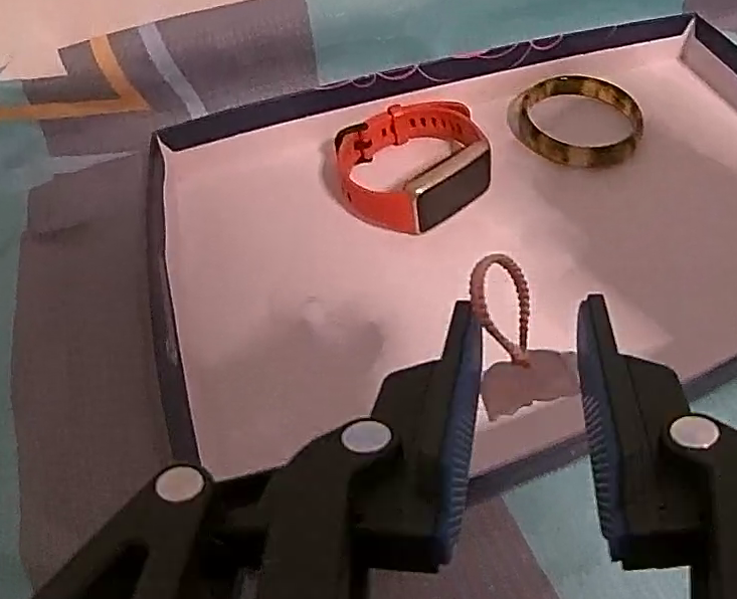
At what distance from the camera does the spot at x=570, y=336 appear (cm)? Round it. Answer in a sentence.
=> From the lens, the spot at x=570, y=336 is about 21 cm away.
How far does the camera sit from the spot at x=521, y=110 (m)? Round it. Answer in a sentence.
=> The z-distance from the camera to the spot at x=521, y=110 is 0.27 m.
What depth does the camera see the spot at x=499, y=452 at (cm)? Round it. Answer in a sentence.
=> Seen from the camera, the spot at x=499, y=452 lies at a depth of 19 cm.
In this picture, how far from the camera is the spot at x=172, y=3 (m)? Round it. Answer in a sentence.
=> The depth of the spot at x=172, y=3 is 0.30 m.
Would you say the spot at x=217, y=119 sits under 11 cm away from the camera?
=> no
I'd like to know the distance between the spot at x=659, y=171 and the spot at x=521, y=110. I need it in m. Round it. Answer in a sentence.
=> Measured point to point, the spot at x=659, y=171 and the spot at x=521, y=110 are 0.07 m apart.
